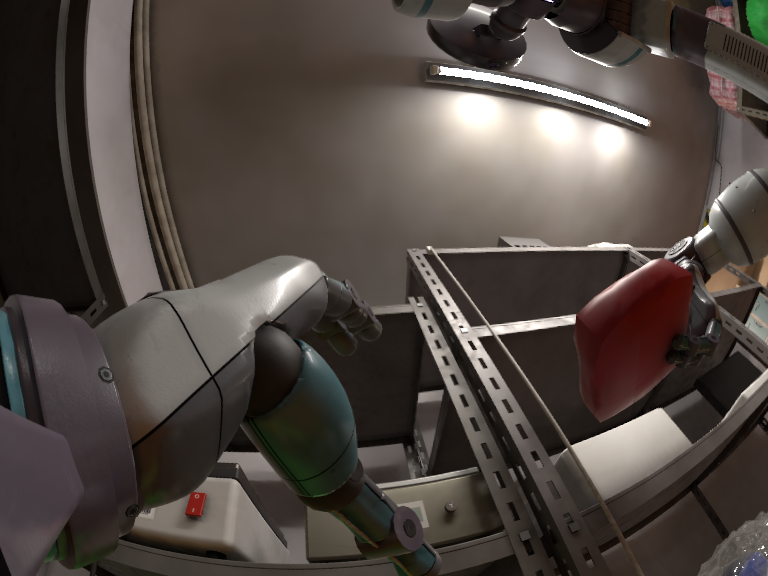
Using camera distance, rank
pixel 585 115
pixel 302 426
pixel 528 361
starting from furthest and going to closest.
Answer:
pixel 585 115
pixel 528 361
pixel 302 426

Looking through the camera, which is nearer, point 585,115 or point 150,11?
point 150,11

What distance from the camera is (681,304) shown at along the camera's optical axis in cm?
26.7

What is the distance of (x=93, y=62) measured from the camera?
573 millimetres

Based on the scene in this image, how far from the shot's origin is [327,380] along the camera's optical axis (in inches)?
3.99

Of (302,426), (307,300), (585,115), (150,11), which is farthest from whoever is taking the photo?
(585,115)

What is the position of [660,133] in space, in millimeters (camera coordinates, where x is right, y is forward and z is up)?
(1653, 1318, 923)

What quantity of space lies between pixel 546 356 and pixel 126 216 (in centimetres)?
142.2

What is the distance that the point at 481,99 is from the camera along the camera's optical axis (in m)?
1.174

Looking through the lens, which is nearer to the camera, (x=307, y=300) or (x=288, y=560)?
(x=307, y=300)

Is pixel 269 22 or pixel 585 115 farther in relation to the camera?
pixel 585 115

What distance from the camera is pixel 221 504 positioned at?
11.95 inches

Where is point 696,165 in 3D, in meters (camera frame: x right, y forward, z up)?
(2.194, 1.447, 0.860)

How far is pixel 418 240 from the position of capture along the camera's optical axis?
1.438 meters

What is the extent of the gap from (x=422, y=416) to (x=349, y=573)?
0.989m

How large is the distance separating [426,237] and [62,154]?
134.5cm

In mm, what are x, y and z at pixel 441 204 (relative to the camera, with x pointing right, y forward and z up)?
(248, 1374, 360)

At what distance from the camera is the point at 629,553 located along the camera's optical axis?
0.196 m

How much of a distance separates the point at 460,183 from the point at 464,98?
1.213 feet

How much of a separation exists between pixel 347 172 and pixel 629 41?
1.073 meters

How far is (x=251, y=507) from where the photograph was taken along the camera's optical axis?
36.0cm

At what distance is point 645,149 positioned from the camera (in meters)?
1.359

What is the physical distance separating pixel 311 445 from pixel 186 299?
58 mm
